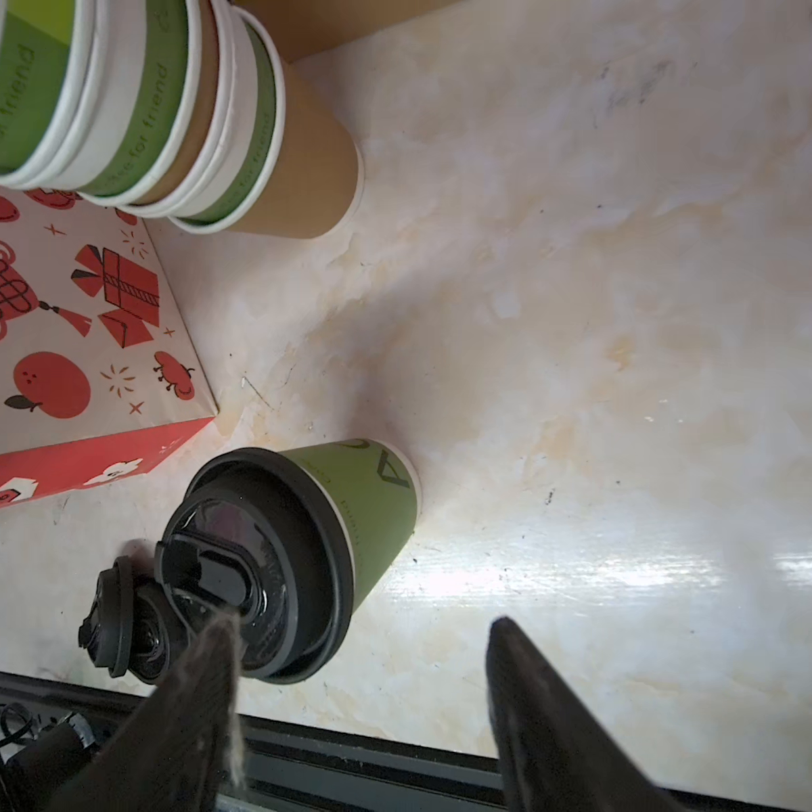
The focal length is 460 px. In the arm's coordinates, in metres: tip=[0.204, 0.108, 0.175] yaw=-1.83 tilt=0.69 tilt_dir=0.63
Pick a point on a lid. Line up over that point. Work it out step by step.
Lid: at (107, 624)
Spot straight below the gripper: (526, 474)
Offset right in the picture ≈ -0.306 m
Offset up in the picture ≈ -0.141 m
Picture right, in the arm's axes = (cos(yaw), sin(yaw)) = (cos(-1.83), sin(-1.83)) = (-0.256, -0.967)
Picture up, in the arm's axes = (-sin(yaw), cos(yaw)) = (0.967, -0.256)
Move = offset right * picture right + offset up * picture up = -0.306 * (-0.256, -0.967) + (-0.141) * (0.967, -0.256) = (-0.058, 0.332) m
New position = tip + move = (0.204, 0.108) + (-0.058, 0.332) = (0.146, 0.440) m
Length of the move = sqrt((-0.058)^2 + 0.332^2) = 0.337 m
Lined up before the move (within 0.02 m)? 0.337 >= 0.02, so no
